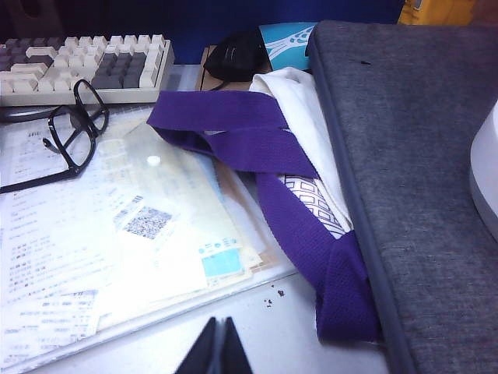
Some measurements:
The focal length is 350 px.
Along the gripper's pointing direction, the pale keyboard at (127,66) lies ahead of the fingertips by 0.406 metres.
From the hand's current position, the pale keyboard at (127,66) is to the left.
